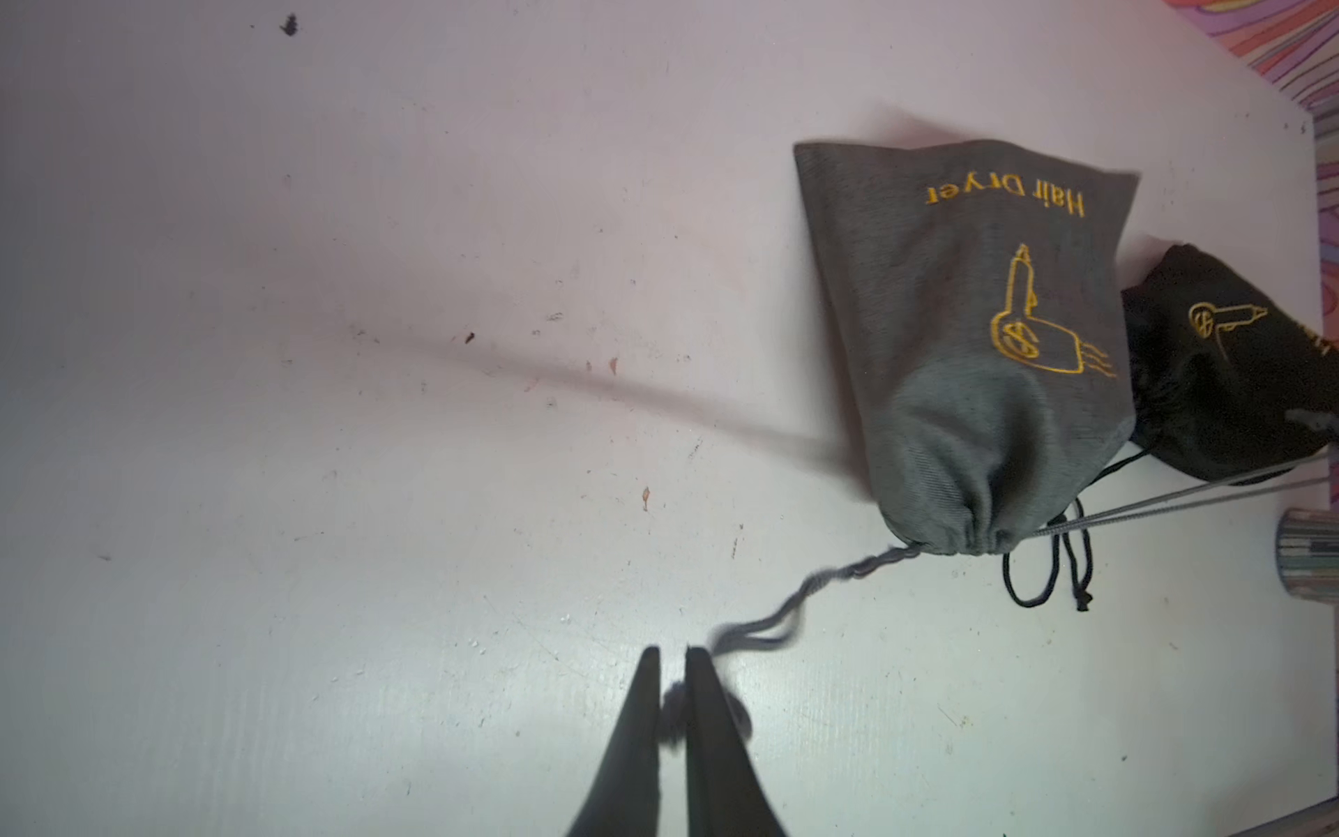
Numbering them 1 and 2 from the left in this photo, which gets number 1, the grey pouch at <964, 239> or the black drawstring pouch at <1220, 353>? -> the grey pouch
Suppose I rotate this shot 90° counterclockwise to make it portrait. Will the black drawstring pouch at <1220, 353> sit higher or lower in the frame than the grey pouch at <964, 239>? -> higher
